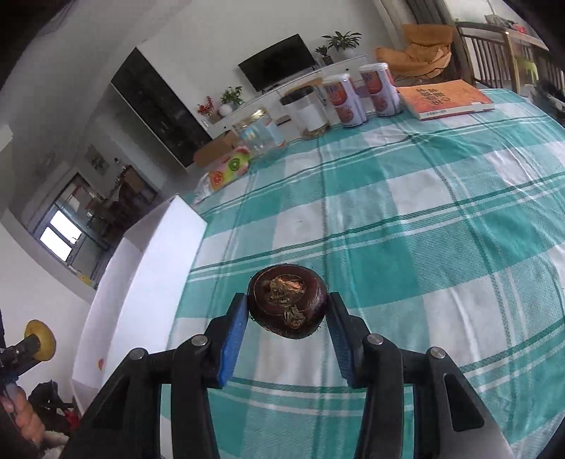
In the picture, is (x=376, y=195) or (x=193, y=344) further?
(x=376, y=195)

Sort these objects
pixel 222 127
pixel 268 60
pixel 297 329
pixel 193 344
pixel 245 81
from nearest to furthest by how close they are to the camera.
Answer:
pixel 193 344, pixel 297 329, pixel 268 60, pixel 245 81, pixel 222 127

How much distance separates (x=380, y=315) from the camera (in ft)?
0.590

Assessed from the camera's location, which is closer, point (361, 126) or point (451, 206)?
point (451, 206)

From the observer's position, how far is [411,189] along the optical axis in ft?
0.792

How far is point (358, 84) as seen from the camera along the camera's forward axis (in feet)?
6.370

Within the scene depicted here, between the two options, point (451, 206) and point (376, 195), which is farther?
point (376, 195)

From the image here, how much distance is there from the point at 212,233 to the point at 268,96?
252.8cm

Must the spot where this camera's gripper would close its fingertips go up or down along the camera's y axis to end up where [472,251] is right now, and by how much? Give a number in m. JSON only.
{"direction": "up", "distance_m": 0.028}

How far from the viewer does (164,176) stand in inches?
153.05

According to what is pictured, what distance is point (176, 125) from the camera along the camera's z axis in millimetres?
2617

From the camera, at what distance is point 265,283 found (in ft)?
0.379

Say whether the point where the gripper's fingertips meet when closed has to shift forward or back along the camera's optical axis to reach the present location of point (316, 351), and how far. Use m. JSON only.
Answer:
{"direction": "forward", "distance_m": 0.059}

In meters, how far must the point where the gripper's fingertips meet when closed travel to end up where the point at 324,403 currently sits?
0.112

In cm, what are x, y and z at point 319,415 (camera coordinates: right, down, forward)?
(2.9, 15.2, 14.6)

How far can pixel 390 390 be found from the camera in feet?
0.162

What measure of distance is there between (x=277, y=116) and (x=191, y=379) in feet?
9.455

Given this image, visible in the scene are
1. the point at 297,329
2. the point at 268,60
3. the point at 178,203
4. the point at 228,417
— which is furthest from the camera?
the point at 268,60

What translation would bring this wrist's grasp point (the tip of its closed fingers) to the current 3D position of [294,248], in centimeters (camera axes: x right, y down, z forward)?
(1.0, -3.0, 15.6)

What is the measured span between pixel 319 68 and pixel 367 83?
230.6 cm

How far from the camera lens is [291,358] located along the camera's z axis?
196mm

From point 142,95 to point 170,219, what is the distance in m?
3.393

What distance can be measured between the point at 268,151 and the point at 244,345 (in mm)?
436

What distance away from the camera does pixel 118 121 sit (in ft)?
9.216

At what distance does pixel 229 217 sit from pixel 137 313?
0.838ft

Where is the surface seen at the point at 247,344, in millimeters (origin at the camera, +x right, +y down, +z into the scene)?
(-44, 117, 231)

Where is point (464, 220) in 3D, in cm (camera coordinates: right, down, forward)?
(19.6, -2.4, 17.9)
